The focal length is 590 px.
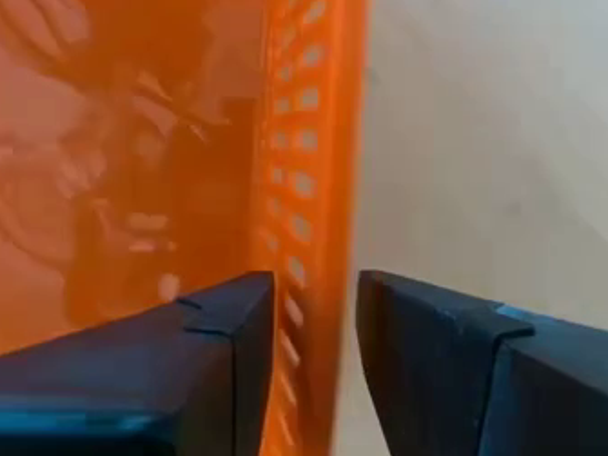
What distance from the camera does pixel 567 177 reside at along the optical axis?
0.148m

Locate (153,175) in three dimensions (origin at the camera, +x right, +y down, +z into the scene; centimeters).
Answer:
(-3.8, -1.3, 14.4)

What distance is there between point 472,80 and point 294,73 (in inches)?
1.92

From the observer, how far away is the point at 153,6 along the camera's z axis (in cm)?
13.8

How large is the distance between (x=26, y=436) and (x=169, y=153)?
11.5 cm

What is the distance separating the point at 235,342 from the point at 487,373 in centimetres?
2.8

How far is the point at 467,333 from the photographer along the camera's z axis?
70 mm

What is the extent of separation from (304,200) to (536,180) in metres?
0.069

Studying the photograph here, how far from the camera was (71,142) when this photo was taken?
0.465ft

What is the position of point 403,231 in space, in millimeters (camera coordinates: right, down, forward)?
(24, 1, 148)

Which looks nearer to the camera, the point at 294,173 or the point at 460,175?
the point at 294,173

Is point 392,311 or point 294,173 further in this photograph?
point 294,173

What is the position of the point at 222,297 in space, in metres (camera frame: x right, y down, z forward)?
(-0.012, 0.010, 0.085)

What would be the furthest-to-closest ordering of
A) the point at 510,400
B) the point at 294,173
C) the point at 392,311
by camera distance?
the point at 294,173 → the point at 392,311 → the point at 510,400

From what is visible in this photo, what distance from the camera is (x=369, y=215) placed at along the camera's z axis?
147 mm

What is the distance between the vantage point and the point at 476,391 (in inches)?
2.62

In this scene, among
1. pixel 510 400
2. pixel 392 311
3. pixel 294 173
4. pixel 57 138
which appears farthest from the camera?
pixel 57 138

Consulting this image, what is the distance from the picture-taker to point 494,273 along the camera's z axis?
0.493 feet

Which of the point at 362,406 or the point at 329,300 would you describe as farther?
the point at 362,406

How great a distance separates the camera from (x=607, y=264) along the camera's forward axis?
15.1 cm

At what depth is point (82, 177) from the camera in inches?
5.63

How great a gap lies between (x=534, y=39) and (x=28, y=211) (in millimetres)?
132
